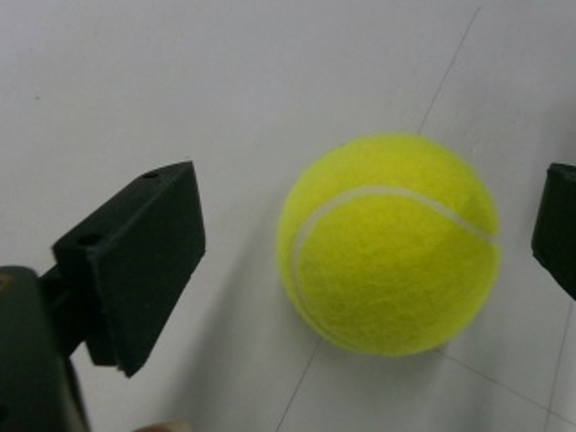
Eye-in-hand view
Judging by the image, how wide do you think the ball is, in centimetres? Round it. 6 centimeters
